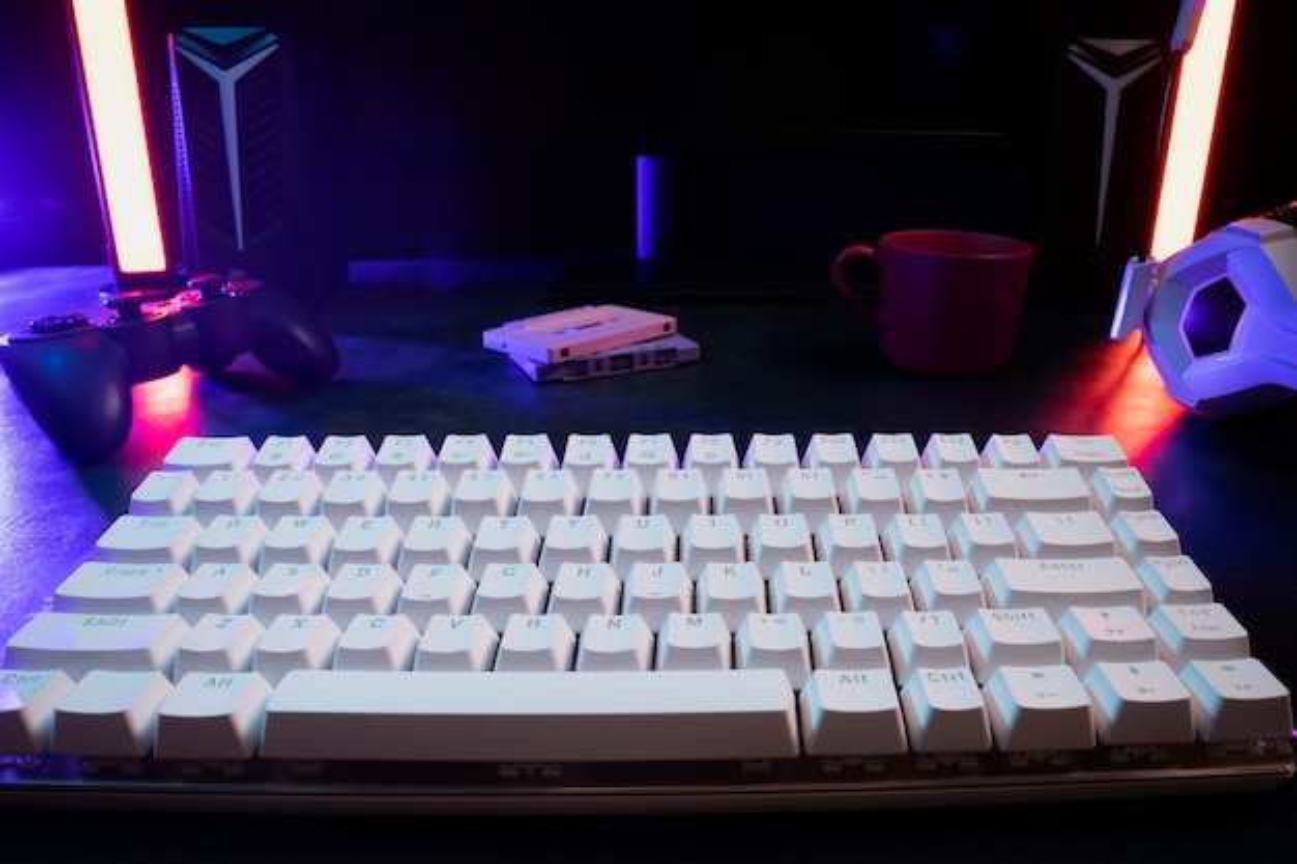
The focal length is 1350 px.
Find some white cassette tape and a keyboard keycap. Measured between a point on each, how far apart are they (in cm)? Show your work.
White cassette tape: pixel (577, 332), depth ≈ 62.2 cm
Keyboard keycap: pixel (531, 715), depth ≈ 35.7 cm
Gap across the image ≈ 12.1 cm
Depth gap = 62.2 − 35.7 = 26.5 cm
Distance = √(gap across the image² + depth gap²) = √(12.1² + 26.5²) = 29.1 cm
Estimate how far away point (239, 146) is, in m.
0.691
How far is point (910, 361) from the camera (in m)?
0.608
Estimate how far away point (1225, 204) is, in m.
0.809
